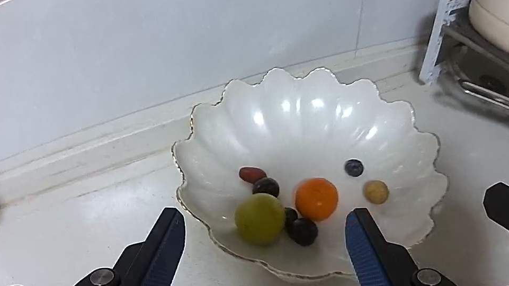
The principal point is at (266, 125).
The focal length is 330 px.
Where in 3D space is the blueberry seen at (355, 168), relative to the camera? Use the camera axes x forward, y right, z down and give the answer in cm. (37.0, 10.5, 4.4)
